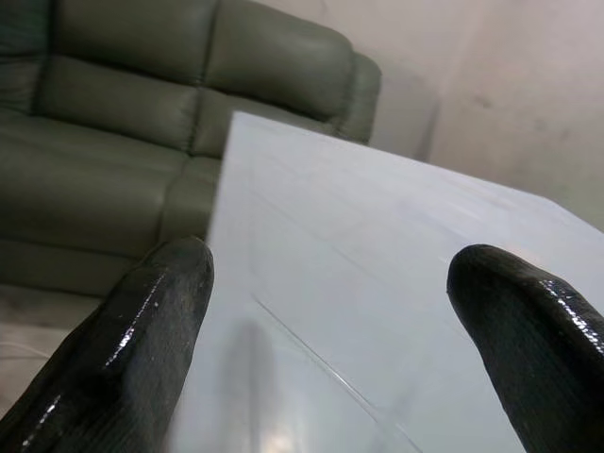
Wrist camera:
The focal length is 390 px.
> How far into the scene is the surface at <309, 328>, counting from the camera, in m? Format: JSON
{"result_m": 0.229}
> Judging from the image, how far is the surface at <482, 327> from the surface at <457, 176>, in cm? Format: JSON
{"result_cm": 78.1}
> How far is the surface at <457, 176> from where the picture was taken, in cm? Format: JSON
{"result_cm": 80.7}
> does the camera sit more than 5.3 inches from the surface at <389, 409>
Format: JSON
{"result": true}
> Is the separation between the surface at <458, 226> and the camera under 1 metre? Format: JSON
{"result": true}
